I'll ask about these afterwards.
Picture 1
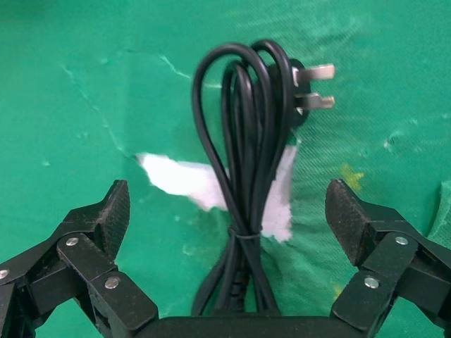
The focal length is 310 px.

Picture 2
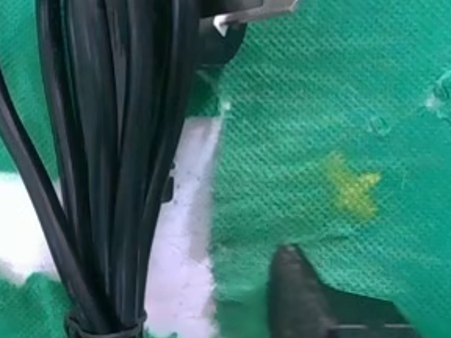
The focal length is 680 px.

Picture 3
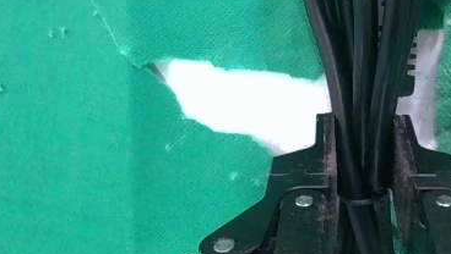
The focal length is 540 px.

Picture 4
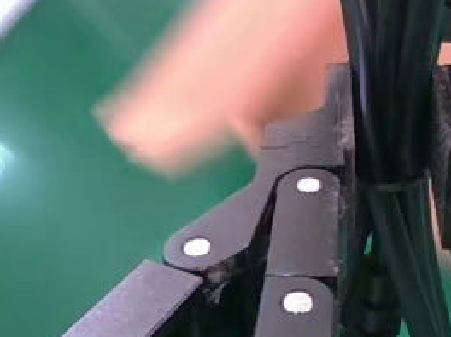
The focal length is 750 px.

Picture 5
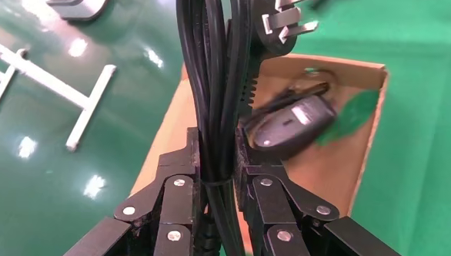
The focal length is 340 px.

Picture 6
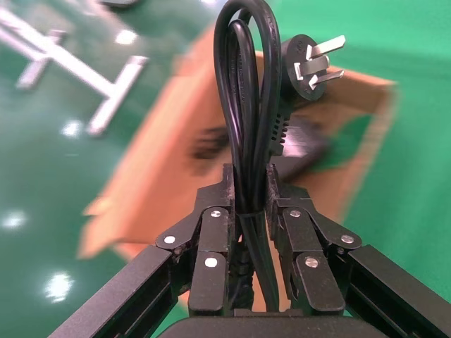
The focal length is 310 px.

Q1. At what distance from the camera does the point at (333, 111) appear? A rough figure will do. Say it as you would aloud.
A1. thirty-two centimetres

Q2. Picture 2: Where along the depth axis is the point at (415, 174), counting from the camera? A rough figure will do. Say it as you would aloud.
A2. twenty-three centimetres

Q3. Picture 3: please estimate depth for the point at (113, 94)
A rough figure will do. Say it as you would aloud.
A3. twenty-eight centimetres

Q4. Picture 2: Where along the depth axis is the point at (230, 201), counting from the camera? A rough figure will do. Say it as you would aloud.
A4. twenty-three centimetres

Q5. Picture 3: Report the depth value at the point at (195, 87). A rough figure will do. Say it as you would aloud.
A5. twenty-six centimetres

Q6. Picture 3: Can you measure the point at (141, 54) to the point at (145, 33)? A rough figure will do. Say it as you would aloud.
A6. one centimetre

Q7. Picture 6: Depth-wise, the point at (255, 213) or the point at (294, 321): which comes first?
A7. the point at (294, 321)

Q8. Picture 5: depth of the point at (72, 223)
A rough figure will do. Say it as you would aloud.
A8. fifty-four centimetres

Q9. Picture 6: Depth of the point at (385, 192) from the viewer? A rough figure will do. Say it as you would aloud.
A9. twenty-eight centimetres

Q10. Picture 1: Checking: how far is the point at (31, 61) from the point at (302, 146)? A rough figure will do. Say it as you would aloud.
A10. twenty-six centimetres

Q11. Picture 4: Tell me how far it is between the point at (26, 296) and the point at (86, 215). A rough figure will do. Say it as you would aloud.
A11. seven centimetres

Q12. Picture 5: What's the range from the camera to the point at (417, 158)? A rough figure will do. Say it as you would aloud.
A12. thirty-nine centimetres

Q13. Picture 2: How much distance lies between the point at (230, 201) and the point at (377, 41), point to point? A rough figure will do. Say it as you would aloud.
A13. seven centimetres

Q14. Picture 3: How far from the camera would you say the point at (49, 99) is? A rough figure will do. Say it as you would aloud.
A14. thirty centimetres

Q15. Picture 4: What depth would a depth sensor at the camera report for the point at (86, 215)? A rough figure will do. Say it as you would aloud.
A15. fifty-five centimetres

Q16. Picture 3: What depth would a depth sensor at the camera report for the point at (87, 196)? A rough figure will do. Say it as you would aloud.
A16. thirty centimetres

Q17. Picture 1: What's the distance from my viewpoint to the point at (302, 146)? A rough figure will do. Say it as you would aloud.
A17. twenty-four centimetres

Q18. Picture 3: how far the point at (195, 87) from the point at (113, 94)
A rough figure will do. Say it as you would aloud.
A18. four centimetres

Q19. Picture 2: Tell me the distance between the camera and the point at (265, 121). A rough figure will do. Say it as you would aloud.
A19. twenty-three centimetres

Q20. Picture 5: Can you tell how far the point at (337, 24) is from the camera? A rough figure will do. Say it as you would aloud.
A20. forty-nine centimetres

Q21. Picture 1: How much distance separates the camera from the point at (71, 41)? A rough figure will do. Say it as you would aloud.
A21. twenty-seven centimetres

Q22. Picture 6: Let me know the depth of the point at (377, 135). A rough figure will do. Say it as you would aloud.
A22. thirty centimetres

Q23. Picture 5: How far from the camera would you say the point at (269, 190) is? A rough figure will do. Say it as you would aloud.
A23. twelve centimetres

